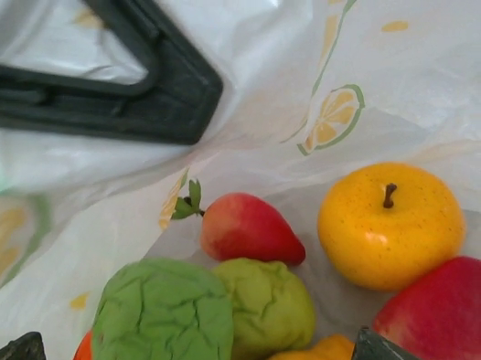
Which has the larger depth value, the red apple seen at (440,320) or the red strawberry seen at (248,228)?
The red strawberry is the farther one.

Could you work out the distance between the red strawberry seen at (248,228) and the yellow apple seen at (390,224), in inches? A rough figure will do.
Close to 3 inches.

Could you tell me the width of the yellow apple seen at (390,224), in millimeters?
Approximately 77 millimeters.

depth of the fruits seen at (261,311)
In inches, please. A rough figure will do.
Somewhere near 8 inches.

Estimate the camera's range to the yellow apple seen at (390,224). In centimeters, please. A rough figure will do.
Maybe 19 centimeters.

